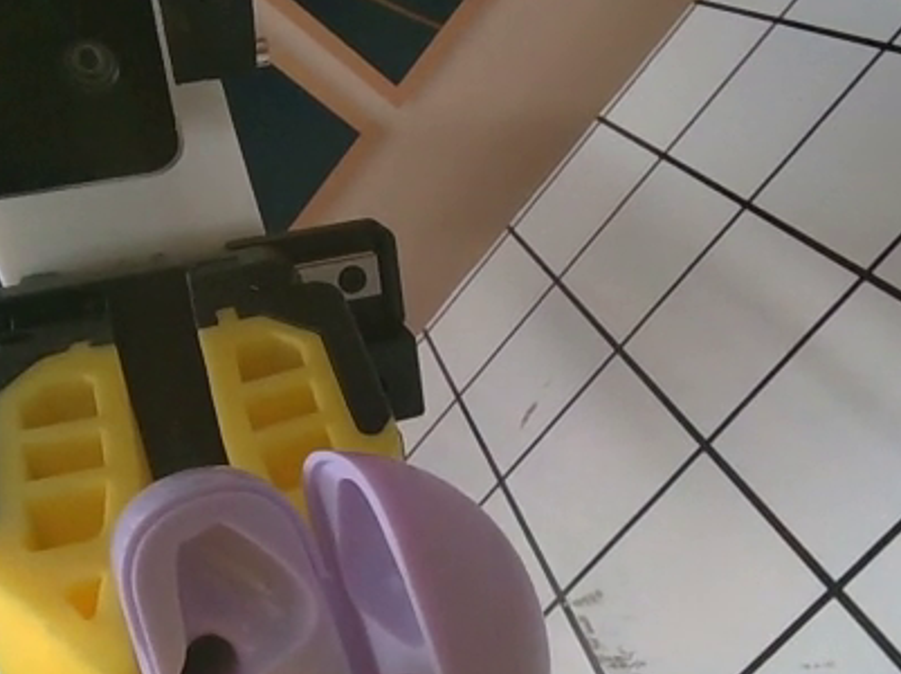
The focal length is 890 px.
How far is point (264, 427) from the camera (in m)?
0.136
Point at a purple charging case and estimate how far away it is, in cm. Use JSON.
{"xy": [394, 609], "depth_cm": 9.5}
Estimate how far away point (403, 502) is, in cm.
9.2
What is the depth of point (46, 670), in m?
0.110
